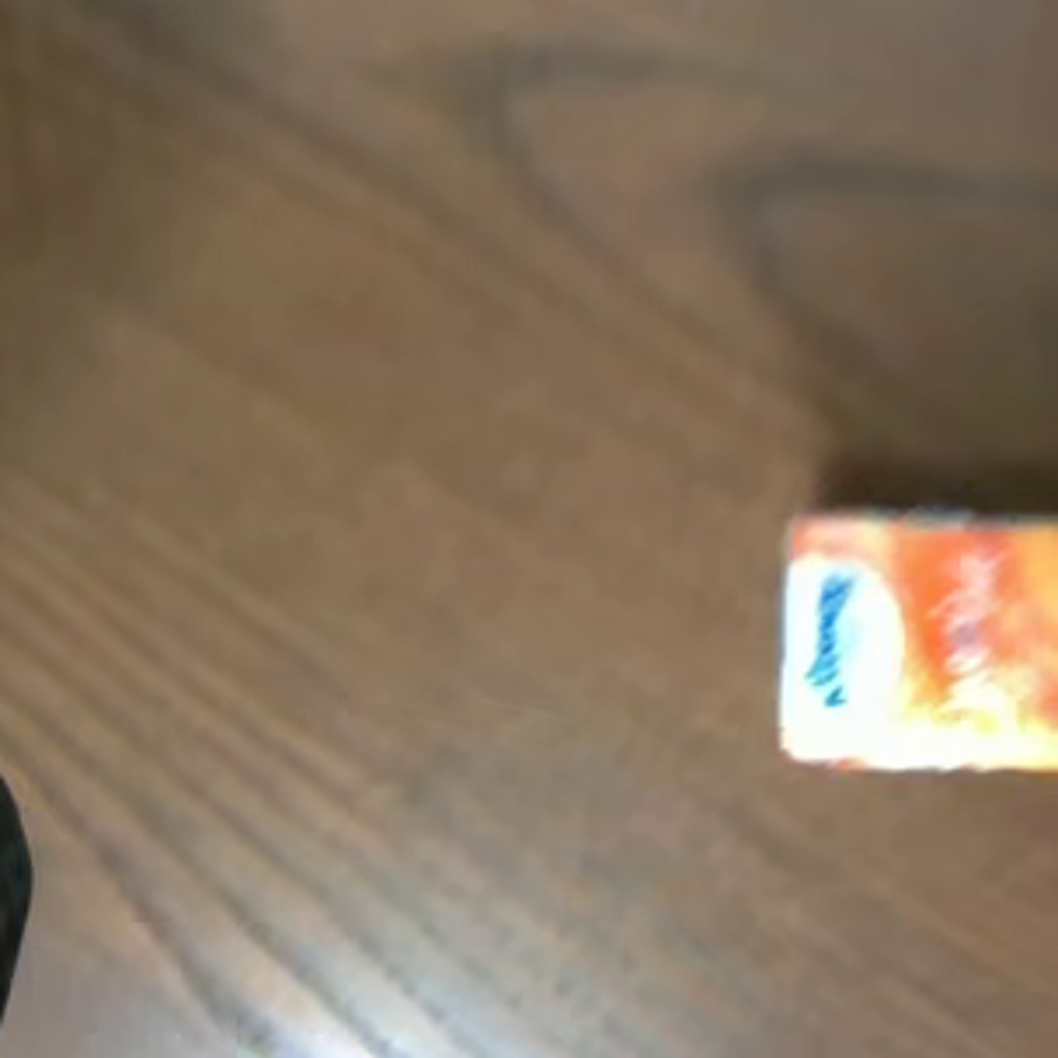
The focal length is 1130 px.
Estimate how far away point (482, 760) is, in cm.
27.9
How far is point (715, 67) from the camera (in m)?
0.325
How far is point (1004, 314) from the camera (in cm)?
29.2
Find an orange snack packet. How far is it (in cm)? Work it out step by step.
Pixel: (955, 631)
Endpoints: (961, 766), (965, 515)
Span in the image = √((965 − 961)² + (766 − 515)²) = 251 px
True span ≈ 5.6 cm
Depth = focal length × true span / span in the image = 1130 × 5.6 / 251 = 25.2 cm
